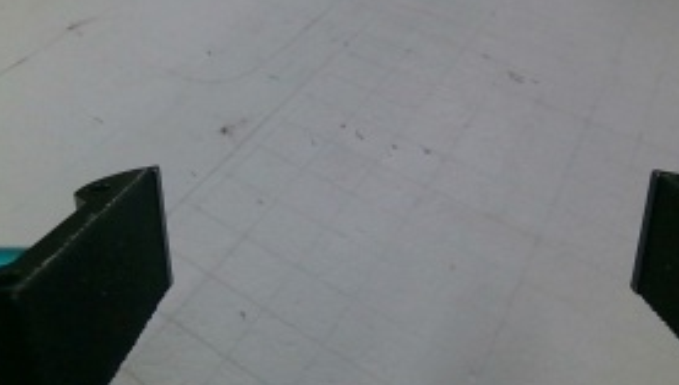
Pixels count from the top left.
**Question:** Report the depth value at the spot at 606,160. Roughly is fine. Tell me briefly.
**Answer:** From the lens, the spot at 606,160 is about 24 cm away.

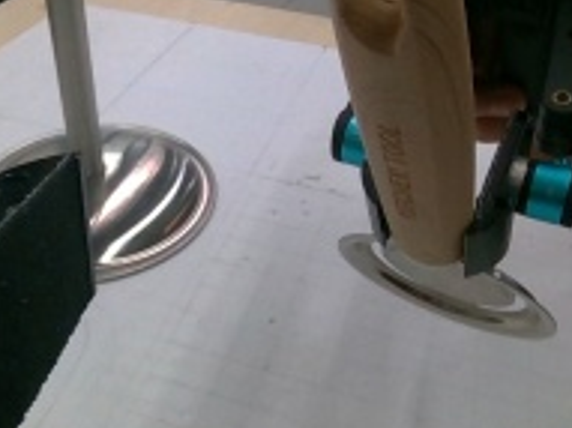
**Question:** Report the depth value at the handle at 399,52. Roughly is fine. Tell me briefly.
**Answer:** From the lens, the handle at 399,52 is about 11 cm away.

